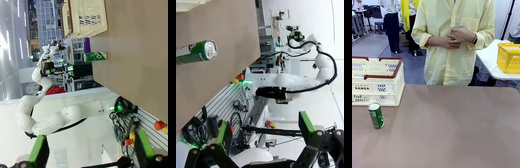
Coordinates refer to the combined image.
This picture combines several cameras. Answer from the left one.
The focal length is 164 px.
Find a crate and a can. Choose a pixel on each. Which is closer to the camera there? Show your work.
Crate: at (86, 12), depth ≈ 82.9 cm
Can: at (94, 56), depth ≈ 93.7 cm
Compare the depths: 82.9 < 93.7
Answer: crate
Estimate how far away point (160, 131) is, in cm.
69.7
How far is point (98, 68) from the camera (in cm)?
115.5
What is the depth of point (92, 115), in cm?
112.6
